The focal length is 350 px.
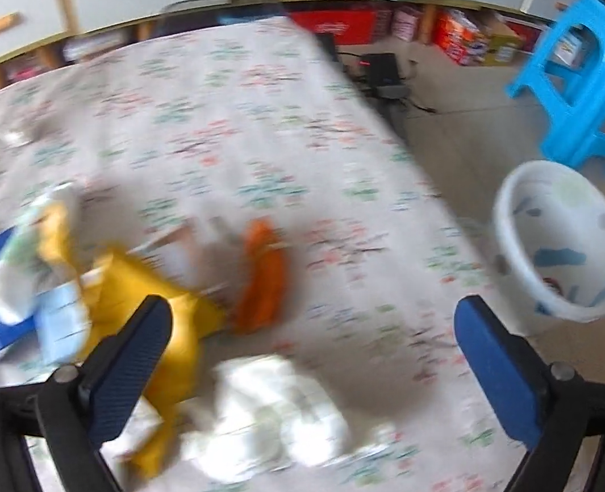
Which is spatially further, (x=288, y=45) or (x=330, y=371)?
(x=288, y=45)

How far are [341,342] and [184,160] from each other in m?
0.188

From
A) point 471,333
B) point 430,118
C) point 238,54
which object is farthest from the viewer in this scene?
point 430,118

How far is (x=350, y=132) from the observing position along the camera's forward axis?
301mm

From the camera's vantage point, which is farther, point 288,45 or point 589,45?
point 589,45

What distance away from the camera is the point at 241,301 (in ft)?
0.678

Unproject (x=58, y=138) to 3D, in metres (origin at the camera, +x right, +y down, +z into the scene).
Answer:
(-0.241, -0.096, 0.271)

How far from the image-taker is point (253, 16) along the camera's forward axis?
0.732 meters

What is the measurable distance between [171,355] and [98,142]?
218 mm

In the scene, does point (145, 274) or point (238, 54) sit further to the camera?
point (238, 54)

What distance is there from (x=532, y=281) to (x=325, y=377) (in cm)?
20.0

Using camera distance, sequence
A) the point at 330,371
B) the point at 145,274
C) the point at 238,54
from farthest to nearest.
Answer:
the point at 238,54 → the point at 330,371 → the point at 145,274

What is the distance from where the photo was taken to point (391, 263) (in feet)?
0.796

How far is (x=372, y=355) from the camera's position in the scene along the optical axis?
0.211 m

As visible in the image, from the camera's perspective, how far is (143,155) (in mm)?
271

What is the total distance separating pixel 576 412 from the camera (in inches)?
2.03

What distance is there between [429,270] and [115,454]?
0.240 metres

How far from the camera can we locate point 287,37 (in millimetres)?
370

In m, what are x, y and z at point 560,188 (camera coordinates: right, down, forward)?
(0.318, -0.060, 0.342)

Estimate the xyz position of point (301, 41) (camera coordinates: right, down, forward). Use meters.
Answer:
(-0.002, -0.246, 0.371)

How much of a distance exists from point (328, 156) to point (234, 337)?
164 millimetres

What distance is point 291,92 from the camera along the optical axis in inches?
12.60

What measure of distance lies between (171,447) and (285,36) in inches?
16.85
